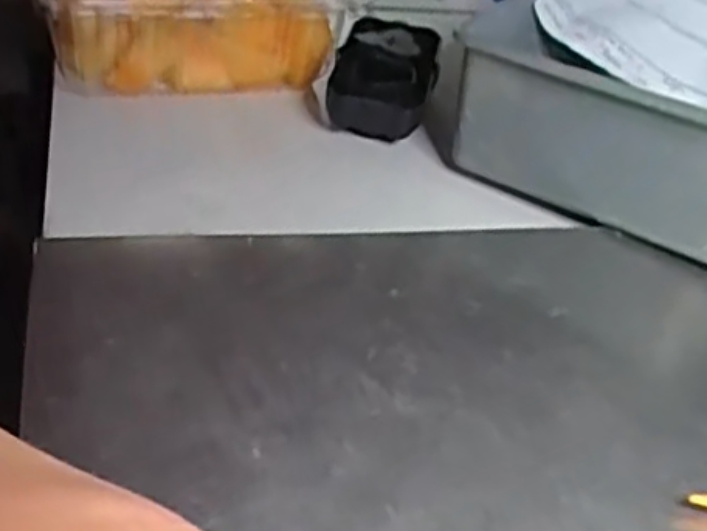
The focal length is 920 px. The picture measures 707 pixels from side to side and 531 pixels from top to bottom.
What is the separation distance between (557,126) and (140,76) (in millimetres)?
229

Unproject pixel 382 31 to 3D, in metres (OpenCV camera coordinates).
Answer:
(0.015, -0.136, 0.550)

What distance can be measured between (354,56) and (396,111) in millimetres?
82

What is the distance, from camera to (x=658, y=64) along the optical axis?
53.0 cm

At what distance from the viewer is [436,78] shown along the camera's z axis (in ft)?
1.686

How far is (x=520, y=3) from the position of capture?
0.507 m

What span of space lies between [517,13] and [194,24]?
0.170 m

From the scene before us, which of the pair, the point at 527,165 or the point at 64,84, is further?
the point at 64,84

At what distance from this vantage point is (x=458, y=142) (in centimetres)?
46.1

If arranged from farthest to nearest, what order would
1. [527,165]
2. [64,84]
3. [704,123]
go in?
[64,84], [527,165], [704,123]

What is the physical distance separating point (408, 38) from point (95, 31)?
7.02 inches

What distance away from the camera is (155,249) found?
38.7cm

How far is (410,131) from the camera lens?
1.577 ft

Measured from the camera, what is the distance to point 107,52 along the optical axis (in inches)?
19.38

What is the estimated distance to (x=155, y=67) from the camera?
1.670ft

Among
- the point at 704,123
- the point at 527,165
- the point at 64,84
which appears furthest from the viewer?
the point at 64,84

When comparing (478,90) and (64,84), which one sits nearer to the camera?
(478,90)

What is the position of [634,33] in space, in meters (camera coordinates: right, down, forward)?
(0.148, -0.124, 0.530)

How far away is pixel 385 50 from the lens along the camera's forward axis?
52.7 centimetres

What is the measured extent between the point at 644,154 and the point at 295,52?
194 millimetres

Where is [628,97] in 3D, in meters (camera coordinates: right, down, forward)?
(0.112, -0.070, 0.408)

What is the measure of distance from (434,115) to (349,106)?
0.142ft
